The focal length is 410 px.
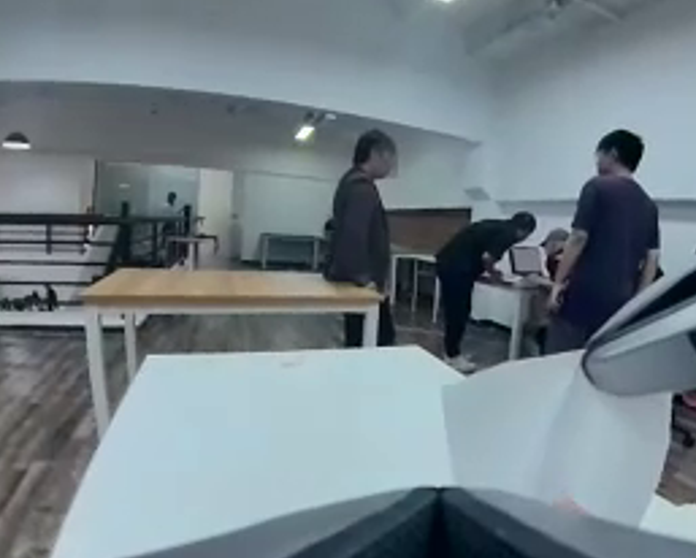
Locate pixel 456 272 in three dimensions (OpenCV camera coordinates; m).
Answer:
(0.734, -0.050, 2.705)

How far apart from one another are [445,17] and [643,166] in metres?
2.294

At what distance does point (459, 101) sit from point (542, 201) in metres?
1.307

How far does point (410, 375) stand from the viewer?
76.7cm

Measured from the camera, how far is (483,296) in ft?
12.979

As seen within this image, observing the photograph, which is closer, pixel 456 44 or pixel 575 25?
pixel 575 25

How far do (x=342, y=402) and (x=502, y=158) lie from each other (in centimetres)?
362.3

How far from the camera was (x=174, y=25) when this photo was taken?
9.674 feet

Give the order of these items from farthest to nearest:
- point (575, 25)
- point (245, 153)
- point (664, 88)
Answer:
point (245, 153) > point (575, 25) > point (664, 88)

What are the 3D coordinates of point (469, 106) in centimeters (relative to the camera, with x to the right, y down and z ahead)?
(113.6, -170.1, 368.3)

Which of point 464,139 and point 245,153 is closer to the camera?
point 464,139

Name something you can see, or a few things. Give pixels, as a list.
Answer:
- white tissue (551, 440)

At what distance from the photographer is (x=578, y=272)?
1505 mm

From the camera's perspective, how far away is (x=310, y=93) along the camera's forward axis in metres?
3.305

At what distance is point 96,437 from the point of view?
1.689m

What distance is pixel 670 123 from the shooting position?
79.72 inches

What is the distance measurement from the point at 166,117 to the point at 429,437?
18.283 ft

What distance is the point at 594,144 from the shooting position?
103.66 inches
